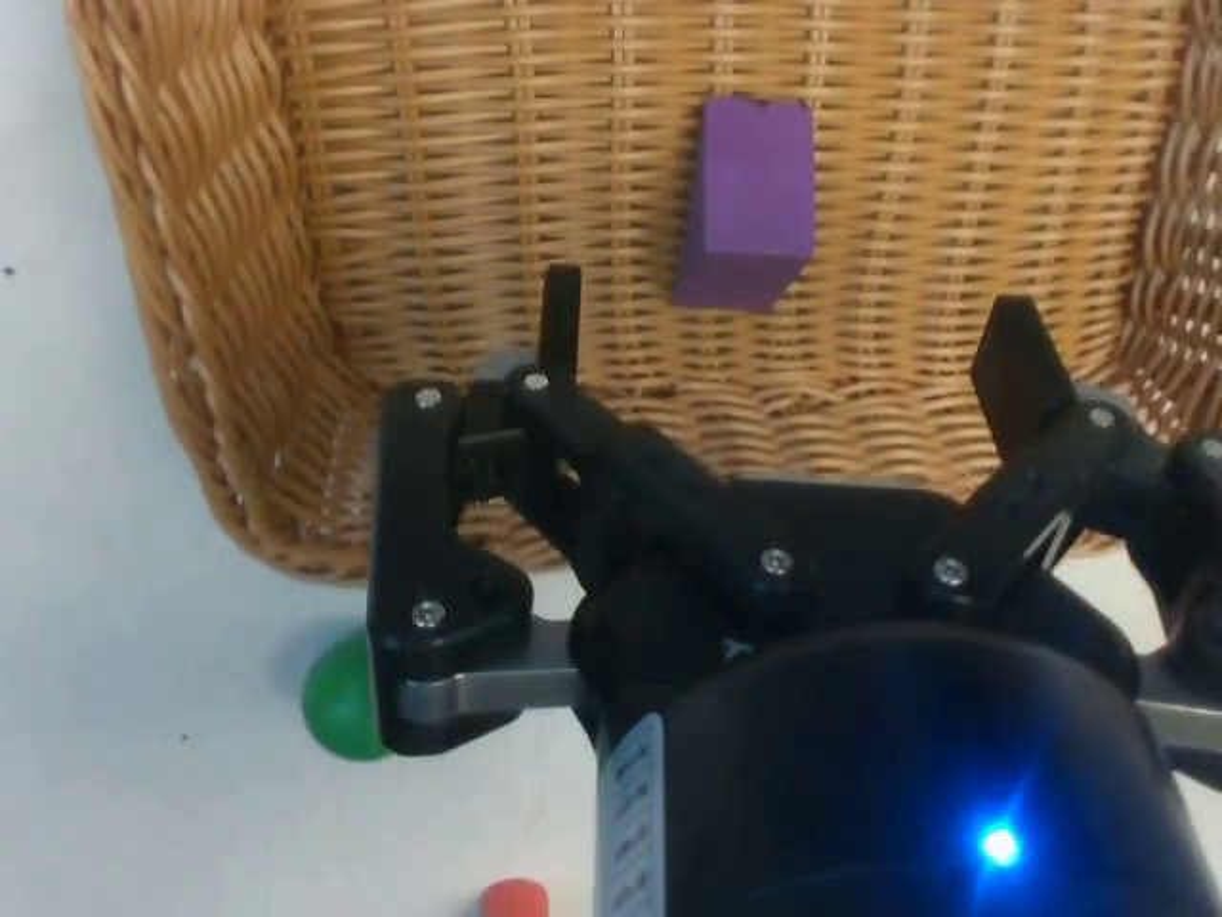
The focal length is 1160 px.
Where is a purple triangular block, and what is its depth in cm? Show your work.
Pixel: (749, 203)
Endpoints: (737, 308), (771, 101)
Size in pixels = sqrt((771 - 737)^2 + (308 - 101)^2) = 210 px
Actual size: about 5.7 cm
Depth = focal length * actual size / size in pixels = 1160 * 5.7 / 210 = 31.5 cm
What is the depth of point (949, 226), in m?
0.334
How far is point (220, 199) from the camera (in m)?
0.271
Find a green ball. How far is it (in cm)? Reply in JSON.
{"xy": [338, 702], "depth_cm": 37.9}
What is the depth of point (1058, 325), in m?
0.355
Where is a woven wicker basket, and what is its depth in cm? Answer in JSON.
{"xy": [201, 251], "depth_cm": 26.6}
